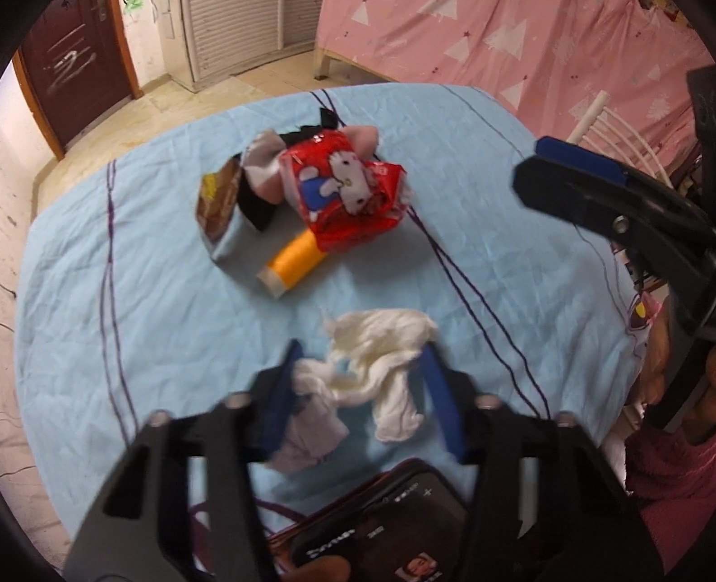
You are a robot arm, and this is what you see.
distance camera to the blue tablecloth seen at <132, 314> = 12.0cm
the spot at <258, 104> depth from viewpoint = 19.6cm
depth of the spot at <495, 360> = 14.0cm
